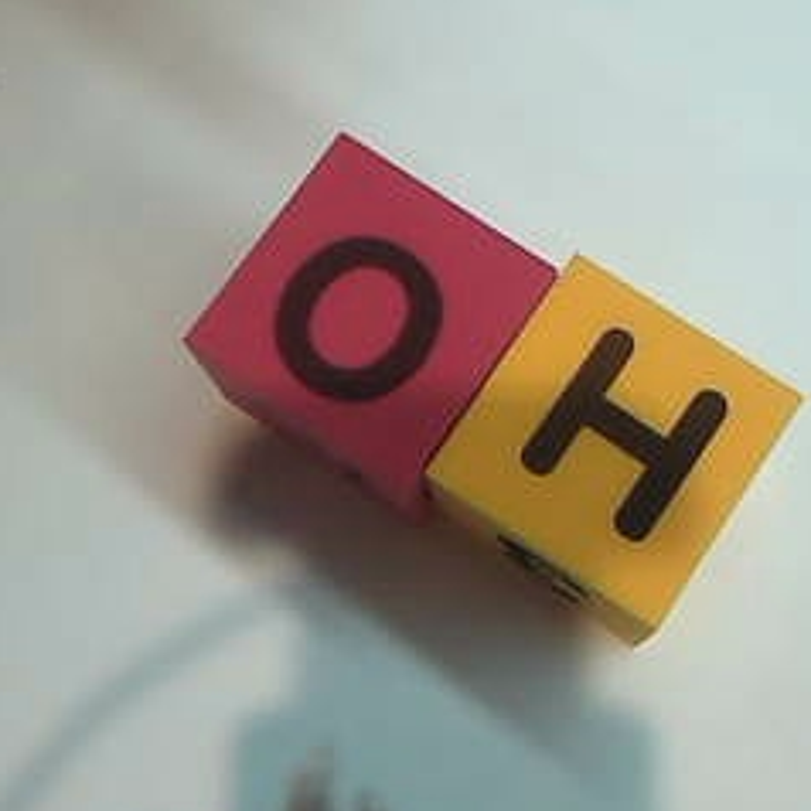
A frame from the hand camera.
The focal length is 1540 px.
Q1. Is the measured width of the yellow block at (618, 434) below 0.036 meters? Reply YES or NO.
A1. NO

Q2. Should the yellow block at (618, 434) be moved right or left so that it lands in the horizontal middle of the photo?
A2. Left

